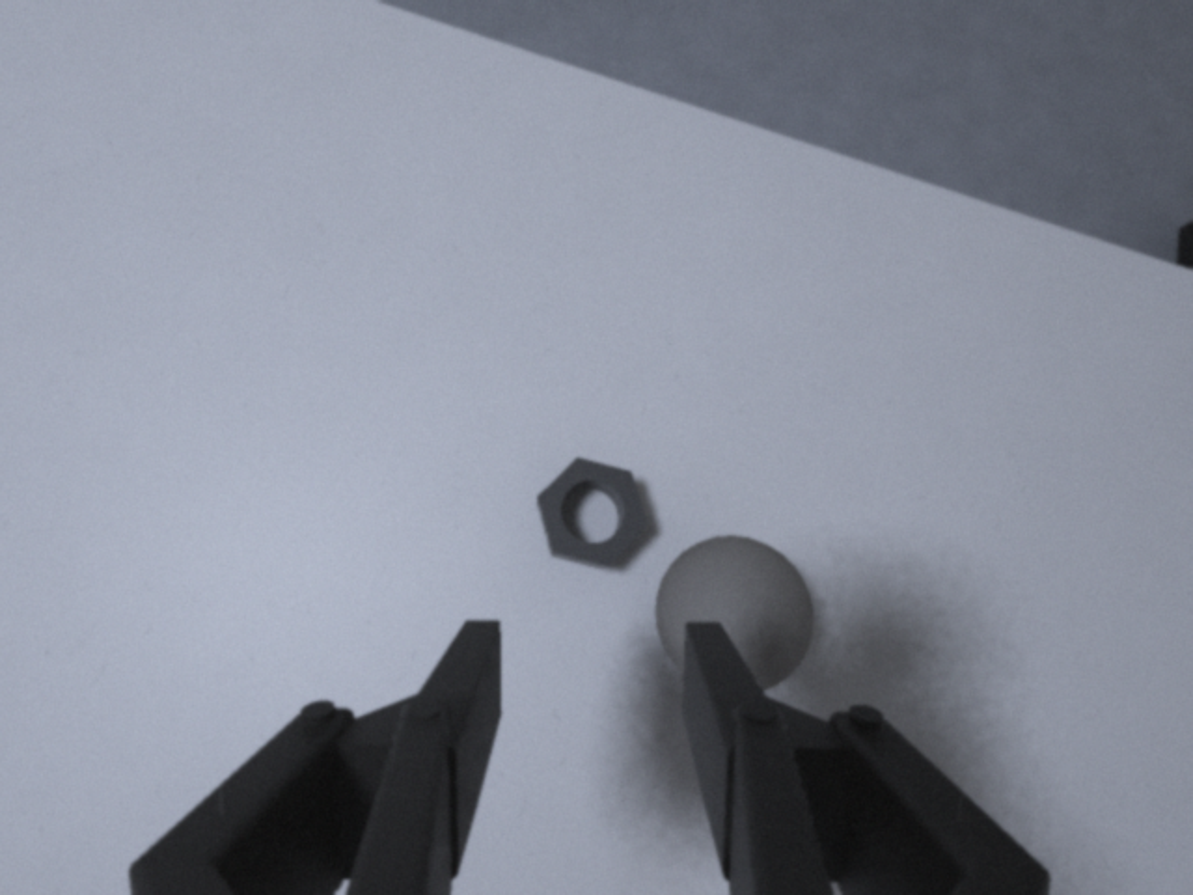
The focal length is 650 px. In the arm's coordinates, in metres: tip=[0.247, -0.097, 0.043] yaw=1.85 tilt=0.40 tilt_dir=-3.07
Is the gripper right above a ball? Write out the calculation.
Ball: pixel (740, 601)
Where the gripper would land: (564, 640)
Gap right in the image: about 0.055 m
Gap up in the image: about 0.015 m
Image right, in the arm's axes = (cos(yaw), sin(yaw)) = (cos(1.85), sin(1.85)) = (-0.276, 0.961)
Image up, in the arm's axes = (-sin(yaw), cos(yaw)) = (-0.961, -0.276)
Move = gap right * image right + gap up * image up = 0.055 * (-0.276, 0.961) + 0.015 * (-0.961, -0.276) = (-0.030, 0.049) m
Target = tip + move = (0.247, -0.097) + (-0.030, 0.049) = (0.217, -0.048) m
Length of the move = sqrt((-0.030)^2 + 0.049^2) = 0.057 m
Lined up (within 0.02 m)? 0.057 >= 0.02, so no
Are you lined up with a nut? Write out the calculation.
Nut: pixel (614, 491)
Where the gripper would land: (564, 640)
Gap right in the image: about 0.018 m
Gap up in the image: about 0.058 m
Image right, in the arm's axes = (cos(yaw), sin(yaw)) = (cos(1.85), sin(1.85)) = (-0.276, 0.961)
Image up, in the arm's axes = (-sin(yaw), cos(yaw)) = (-0.961, -0.276)
Move = gap right * image right + gap up * image up = 0.018 * (-0.276, 0.961) + 0.058 * (-0.961, -0.276) = (-0.061, 0.001) m
Target = tip + move = (0.247, -0.097) + (-0.061, 0.001) = (0.186, -0.096) m
Length of the move = sqrt((-0.061)^2 + 0.001^2) = 0.061 m
Lined up (within 0.02 m)? 0.061 >= 0.02, so no
